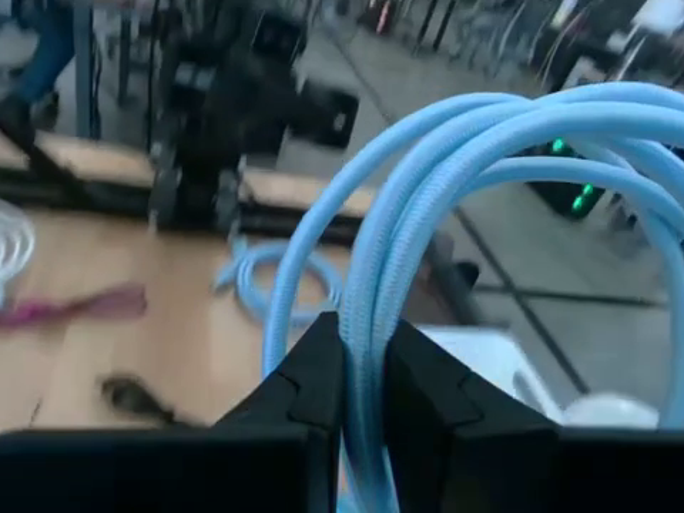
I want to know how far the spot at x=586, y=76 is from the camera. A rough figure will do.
3.62 m
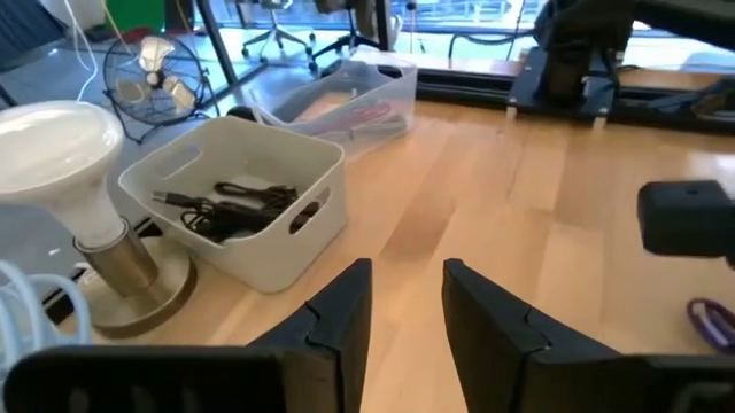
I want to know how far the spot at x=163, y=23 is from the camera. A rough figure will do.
3.25 m
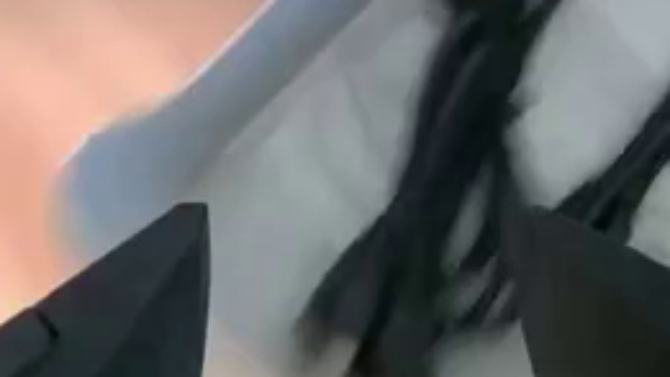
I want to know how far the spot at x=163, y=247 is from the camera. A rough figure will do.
0.09 m
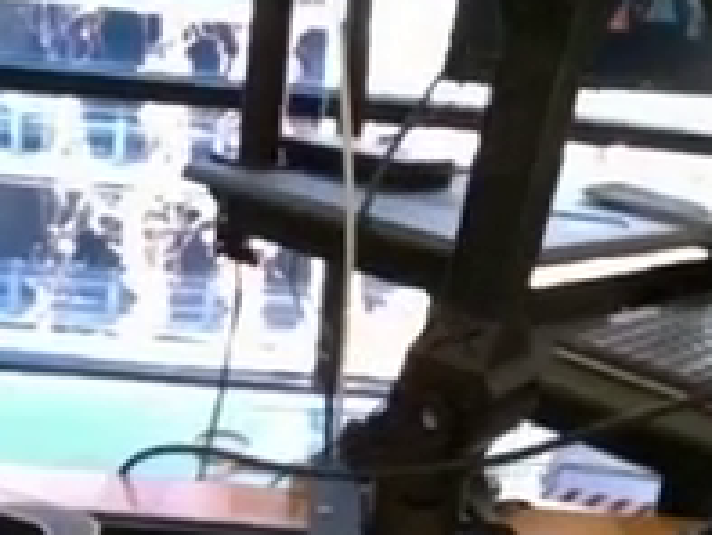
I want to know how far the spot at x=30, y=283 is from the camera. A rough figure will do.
3.40 m
